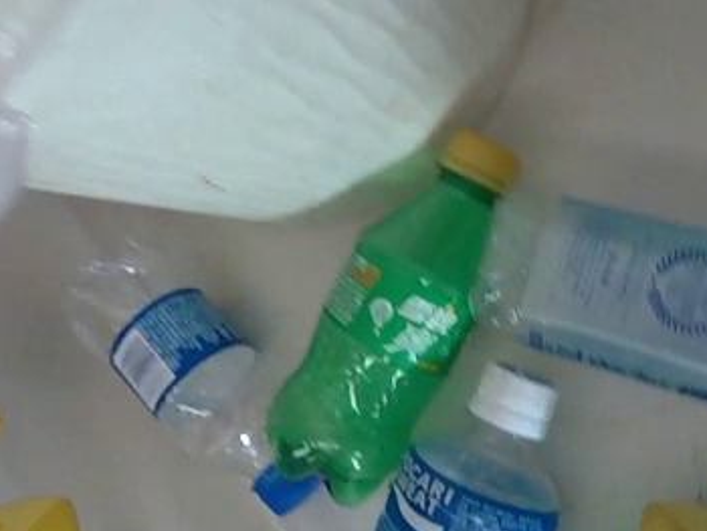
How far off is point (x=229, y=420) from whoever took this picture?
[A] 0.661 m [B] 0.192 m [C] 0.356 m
C
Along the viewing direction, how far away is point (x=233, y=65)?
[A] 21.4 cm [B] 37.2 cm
A
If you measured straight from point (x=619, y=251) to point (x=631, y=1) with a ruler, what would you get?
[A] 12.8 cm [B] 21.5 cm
A
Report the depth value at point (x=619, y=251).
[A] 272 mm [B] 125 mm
A
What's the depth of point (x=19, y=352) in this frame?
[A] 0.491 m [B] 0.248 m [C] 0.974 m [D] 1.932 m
A
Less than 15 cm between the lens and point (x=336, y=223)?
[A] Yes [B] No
B
